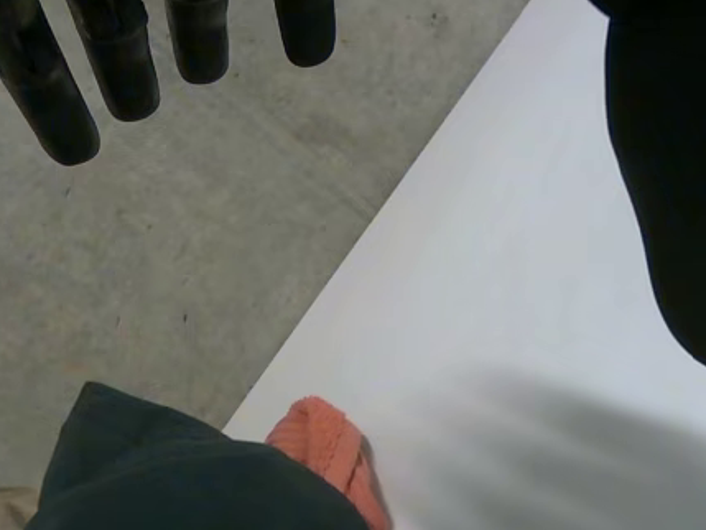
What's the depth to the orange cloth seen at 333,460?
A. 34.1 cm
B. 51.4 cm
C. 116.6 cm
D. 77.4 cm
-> A
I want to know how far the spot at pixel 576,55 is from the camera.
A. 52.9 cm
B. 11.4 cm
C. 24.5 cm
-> A
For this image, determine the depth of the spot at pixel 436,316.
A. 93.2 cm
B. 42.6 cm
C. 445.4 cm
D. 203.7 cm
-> B
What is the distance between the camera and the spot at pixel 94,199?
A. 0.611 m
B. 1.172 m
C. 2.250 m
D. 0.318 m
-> A
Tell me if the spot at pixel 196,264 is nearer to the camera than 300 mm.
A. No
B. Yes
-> A
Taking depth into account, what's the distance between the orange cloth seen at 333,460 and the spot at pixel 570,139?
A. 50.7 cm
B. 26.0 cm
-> B
